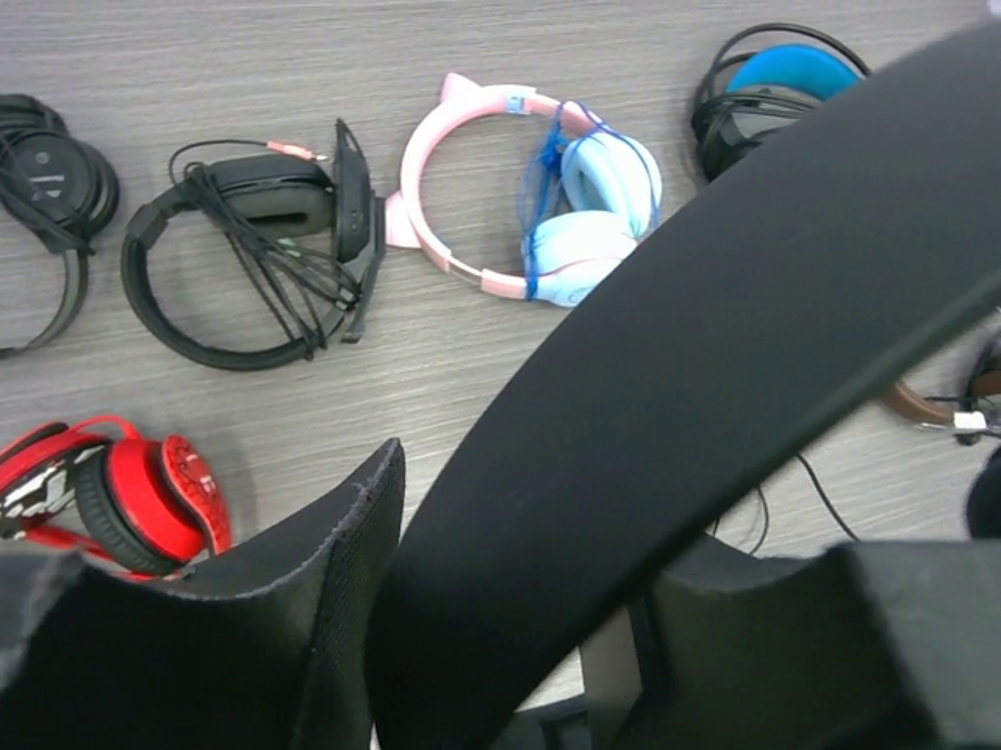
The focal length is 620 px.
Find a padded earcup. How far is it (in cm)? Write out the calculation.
Location: (610, 172)
Edge pixels: (564, 156), (659, 199)
Apparent span = sqrt((659 - 564)^2 + (199 - 156)^2) = 104 px
Real span ≈ 8.2 cm
Distance = focal length * real span / apparent span = 620 * 8.2 / 104 = 48.9 cm
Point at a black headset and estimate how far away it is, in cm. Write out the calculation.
Location: (269, 199)
Edge pixels: (123, 272), (384, 232)
Apparent span = sqrt((384 - 123)^2 + (272 - 232)^2) = 264 px
Real span ≈ 17.7 cm
Distance = focal length * real span / apparent span = 620 * 17.7 / 264 = 41.6 cm
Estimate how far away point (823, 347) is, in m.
0.055
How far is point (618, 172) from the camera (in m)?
0.463
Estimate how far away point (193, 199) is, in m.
0.413
